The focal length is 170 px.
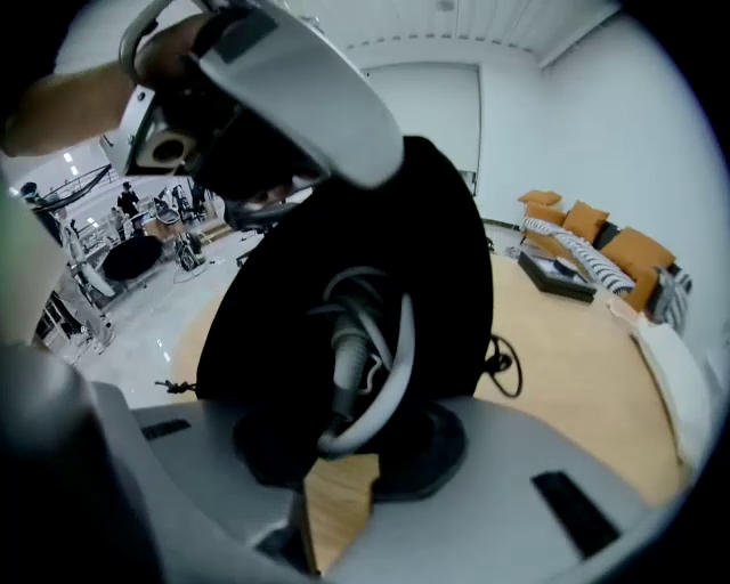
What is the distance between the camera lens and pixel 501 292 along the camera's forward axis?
22.3 centimetres

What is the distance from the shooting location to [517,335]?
0.513ft

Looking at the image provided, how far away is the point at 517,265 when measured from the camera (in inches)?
11.48

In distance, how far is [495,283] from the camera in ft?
0.799

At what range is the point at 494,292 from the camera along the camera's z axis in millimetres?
224

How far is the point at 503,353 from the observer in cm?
14.2

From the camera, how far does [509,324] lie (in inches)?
6.77

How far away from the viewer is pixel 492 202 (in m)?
2.066
